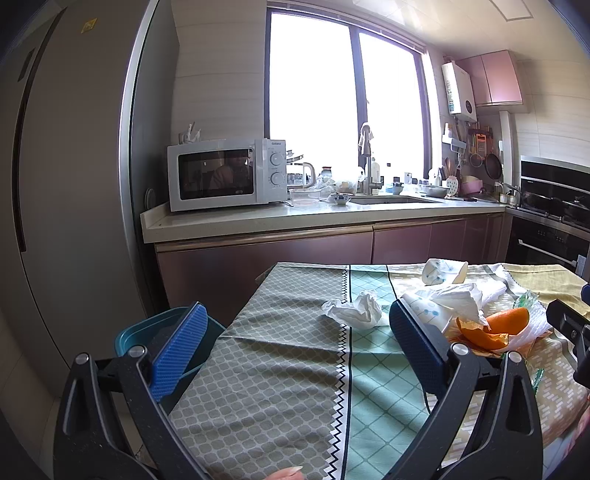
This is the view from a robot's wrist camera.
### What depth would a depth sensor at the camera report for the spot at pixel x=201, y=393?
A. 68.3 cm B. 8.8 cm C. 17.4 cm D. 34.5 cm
C

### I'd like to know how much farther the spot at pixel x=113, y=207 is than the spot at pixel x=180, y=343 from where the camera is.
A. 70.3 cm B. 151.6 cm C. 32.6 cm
C

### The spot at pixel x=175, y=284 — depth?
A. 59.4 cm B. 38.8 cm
A

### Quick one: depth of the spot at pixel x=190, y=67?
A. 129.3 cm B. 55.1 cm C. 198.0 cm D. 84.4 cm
D

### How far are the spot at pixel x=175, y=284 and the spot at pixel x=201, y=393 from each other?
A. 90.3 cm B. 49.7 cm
B

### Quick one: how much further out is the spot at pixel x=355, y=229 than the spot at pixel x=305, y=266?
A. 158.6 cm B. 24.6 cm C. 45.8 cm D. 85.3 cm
B

